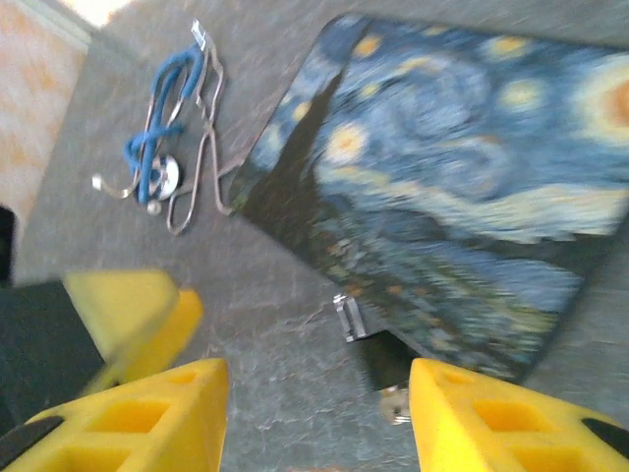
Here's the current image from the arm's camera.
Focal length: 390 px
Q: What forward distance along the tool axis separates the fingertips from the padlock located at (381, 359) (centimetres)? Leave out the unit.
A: 8.3
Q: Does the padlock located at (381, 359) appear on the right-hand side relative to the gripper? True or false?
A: true
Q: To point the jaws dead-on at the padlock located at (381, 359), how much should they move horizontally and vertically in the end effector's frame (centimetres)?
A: 3.3 to the right, then 7.5 down
